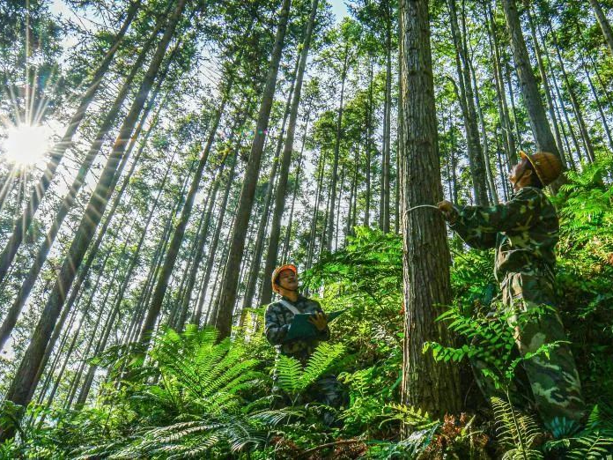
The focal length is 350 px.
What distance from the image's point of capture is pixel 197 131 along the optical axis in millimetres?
18011

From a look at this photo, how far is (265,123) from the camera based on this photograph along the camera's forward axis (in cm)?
798

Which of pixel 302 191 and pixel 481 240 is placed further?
pixel 302 191

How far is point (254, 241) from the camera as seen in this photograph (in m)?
33.9

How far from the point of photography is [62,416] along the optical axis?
269 centimetres

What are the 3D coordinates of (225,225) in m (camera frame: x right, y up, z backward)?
(-7.24, 0.43, -31.62)

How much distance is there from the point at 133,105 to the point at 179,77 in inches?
186

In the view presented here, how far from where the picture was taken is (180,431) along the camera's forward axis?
1.87 metres

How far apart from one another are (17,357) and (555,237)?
114ft

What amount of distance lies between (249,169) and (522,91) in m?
5.50

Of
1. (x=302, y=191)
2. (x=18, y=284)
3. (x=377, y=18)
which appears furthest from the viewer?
(x=302, y=191)

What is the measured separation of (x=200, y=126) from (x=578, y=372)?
18.5 metres

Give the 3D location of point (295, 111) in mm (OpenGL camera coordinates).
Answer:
(-337, 3682, -10890)

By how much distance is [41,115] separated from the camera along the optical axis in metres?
12.6

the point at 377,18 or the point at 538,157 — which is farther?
the point at 377,18

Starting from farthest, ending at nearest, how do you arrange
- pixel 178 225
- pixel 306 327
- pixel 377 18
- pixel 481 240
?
pixel 377 18
pixel 178 225
pixel 306 327
pixel 481 240

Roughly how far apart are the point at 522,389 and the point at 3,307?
1207 inches

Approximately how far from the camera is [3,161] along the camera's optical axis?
12.7 meters

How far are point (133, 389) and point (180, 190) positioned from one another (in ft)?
70.4

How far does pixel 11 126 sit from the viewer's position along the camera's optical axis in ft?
40.0

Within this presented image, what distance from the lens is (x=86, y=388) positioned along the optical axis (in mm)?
24094

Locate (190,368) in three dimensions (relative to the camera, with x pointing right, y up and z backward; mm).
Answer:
(-867, -1040, -2637)

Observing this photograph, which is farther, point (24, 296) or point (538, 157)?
point (24, 296)
